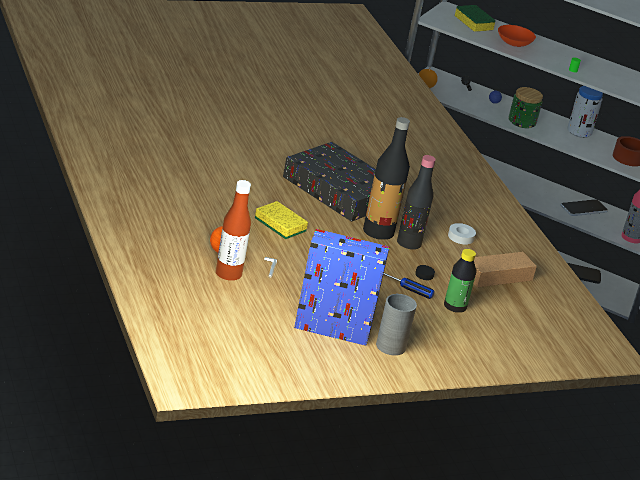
Q1. Does the box at (503, 269) fall at a range of less than 6 ft from the camera?
A1. No.

Q2. Let me know the depth of the screwdriver at (415, 287).
A2. The screwdriver at (415, 287) appears at a camera distance of 11.7 ft.

Q3. Where along the depth axis is point (283, 235), counting from the camera?
A3. Relative to the camera, point (283, 235) sits at a depth of 12.1 ft.

Q4. please estimate depth for point (322, 303)
A4. From where the picture was taken, point (322, 303) is about 11.0 ft away.

Q5. What is the distance between the camera and point (413, 212)?
A5. The camera sees point (413, 212) at a depth of 12.1 ft.

Q6. What depth would a depth sensor at the camera report for point (503, 354)?
A6. Point (503, 354) lies at roughly 11.3 ft from the camera.

